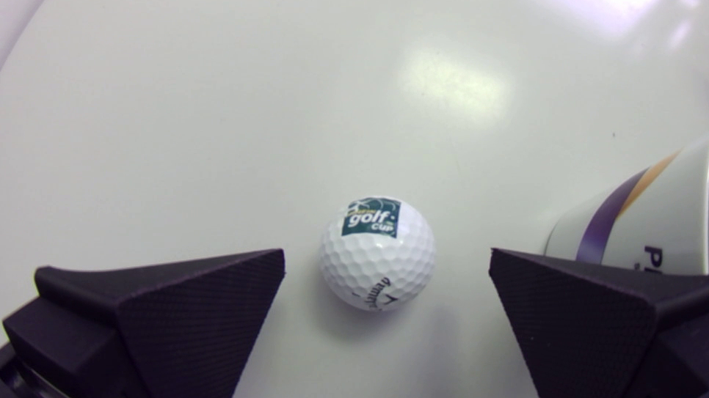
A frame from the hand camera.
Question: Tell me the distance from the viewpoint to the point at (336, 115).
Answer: 159 millimeters.

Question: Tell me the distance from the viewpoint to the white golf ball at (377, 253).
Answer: 105 millimeters.

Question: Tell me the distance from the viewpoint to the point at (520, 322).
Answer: 85 millimeters.

